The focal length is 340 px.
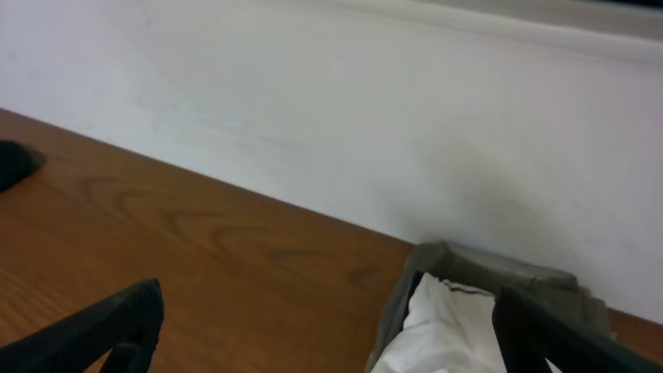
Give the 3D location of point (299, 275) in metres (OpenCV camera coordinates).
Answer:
(-0.044, 0.140, 0.524)

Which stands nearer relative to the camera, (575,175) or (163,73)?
(575,175)

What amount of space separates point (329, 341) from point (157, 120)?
45.9cm

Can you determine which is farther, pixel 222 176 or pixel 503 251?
pixel 222 176

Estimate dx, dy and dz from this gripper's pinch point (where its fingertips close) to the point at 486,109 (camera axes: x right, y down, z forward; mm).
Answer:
(170, -116, 264)

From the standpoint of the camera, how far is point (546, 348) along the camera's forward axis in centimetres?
7.4

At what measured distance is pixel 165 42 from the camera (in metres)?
0.451

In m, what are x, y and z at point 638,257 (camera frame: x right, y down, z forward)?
(0.392, 0.092, 0.421)

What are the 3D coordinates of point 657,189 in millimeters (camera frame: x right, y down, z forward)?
(349, 4, 354)

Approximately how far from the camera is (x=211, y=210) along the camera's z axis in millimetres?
598

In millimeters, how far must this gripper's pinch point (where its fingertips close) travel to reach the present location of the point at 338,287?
435

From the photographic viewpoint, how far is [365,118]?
422 millimetres

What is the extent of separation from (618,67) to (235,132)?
0.465 metres

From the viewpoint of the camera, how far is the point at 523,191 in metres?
0.415

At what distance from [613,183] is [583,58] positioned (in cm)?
15.9

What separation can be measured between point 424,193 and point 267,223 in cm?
27.0

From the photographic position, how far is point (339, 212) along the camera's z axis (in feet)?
1.904

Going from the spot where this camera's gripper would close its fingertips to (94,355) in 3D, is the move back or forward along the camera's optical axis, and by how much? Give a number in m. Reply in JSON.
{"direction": "back", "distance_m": 0.026}

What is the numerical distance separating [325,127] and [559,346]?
406 mm

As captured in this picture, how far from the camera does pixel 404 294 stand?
45.0 centimetres

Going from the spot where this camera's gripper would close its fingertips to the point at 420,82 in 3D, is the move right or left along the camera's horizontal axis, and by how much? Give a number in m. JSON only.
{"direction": "right", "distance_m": 0.100}

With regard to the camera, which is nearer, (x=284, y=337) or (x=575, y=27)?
(x=575, y=27)

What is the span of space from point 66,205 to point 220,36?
1.439ft

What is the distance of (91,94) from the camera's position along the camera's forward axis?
599 millimetres

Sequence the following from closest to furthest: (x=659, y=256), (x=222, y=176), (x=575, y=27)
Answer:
(x=575, y=27)
(x=659, y=256)
(x=222, y=176)

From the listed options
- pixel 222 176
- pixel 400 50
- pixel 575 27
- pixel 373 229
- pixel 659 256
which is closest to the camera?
pixel 575 27

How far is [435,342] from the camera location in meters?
0.376
